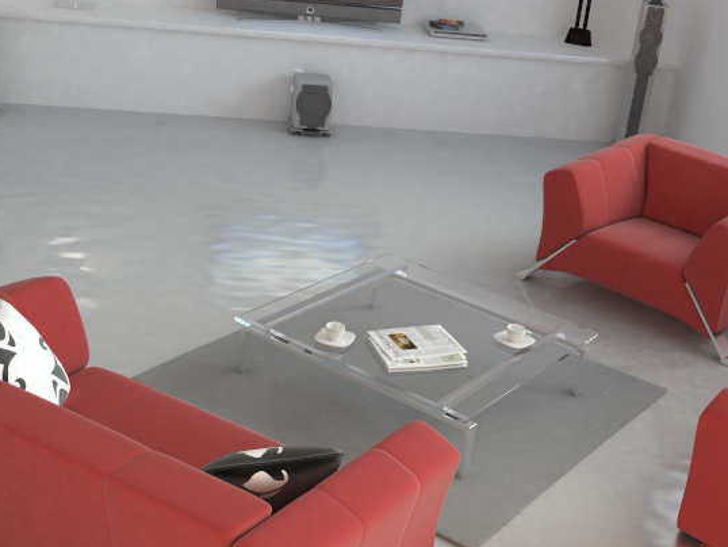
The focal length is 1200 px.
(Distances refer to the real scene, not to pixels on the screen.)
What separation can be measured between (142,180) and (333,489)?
4442mm

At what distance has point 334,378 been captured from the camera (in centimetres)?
523

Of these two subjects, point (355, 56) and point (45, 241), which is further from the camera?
point (355, 56)

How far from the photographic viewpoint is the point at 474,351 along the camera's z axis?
4.98m

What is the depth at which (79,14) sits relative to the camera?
8.31m

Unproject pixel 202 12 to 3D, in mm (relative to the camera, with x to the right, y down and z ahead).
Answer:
(-1171, -1890, 8785)

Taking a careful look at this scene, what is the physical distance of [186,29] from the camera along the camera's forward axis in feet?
27.5

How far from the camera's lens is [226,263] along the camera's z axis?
6.29 m

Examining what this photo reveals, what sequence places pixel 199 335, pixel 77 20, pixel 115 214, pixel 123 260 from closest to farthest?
pixel 199 335 < pixel 123 260 < pixel 115 214 < pixel 77 20

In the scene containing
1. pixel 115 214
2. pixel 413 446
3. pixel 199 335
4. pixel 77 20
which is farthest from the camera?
pixel 77 20

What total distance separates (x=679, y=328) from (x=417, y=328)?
5.79 feet

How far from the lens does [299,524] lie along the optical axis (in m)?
3.02

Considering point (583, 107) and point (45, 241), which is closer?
point (45, 241)

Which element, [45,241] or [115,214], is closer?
[45,241]

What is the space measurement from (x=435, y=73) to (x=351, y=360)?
4425 mm

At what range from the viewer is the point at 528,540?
428cm

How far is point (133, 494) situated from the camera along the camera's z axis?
3062mm

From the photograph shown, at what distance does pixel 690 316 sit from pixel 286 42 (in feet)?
12.9

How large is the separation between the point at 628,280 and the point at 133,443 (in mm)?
3371

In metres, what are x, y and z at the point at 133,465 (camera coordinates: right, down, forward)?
(-0.60, 0.50, 3.16)

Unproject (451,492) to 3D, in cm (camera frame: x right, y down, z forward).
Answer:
(33, 82, 450)

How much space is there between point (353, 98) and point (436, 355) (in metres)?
4.27

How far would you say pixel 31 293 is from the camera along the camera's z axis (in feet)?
13.7
